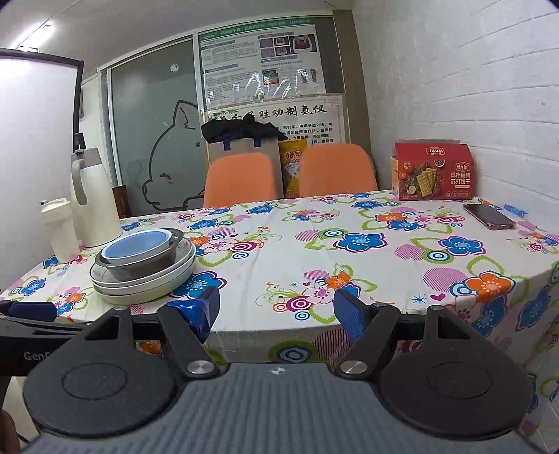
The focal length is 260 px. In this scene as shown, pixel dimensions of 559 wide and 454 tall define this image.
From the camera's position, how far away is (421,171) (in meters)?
0.61

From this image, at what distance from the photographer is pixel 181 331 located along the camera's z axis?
0.07m

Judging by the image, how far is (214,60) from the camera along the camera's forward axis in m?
1.48

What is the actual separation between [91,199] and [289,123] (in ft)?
4.39

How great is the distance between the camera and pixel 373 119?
1447 mm

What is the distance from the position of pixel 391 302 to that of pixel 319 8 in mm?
1868

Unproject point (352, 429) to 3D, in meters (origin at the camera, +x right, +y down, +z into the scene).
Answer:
(0.014, 0.038, 0.037)

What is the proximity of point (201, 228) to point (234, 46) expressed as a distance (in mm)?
1481

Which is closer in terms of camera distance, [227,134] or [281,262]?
[281,262]

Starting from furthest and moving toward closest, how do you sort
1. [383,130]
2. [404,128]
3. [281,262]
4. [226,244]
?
[383,130] > [404,128] > [226,244] > [281,262]

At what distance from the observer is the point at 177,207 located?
186.6 centimetres

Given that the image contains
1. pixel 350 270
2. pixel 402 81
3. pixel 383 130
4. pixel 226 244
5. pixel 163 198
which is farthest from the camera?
pixel 163 198

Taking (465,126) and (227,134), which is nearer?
(465,126)

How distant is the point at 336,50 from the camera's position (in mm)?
1410

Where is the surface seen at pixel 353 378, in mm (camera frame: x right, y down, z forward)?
(17, 36, 53)

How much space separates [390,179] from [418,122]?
0.47 m

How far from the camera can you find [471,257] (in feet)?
1.03

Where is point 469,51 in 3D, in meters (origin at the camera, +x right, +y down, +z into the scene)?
(0.526, -0.488, 0.448)

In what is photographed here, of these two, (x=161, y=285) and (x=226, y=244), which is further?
(x=226, y=244)

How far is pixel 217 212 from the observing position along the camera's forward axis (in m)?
0.75

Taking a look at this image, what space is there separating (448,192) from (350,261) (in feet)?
1.48

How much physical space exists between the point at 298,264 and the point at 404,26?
1.07 m

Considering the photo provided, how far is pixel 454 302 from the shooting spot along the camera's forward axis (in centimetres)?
23.7
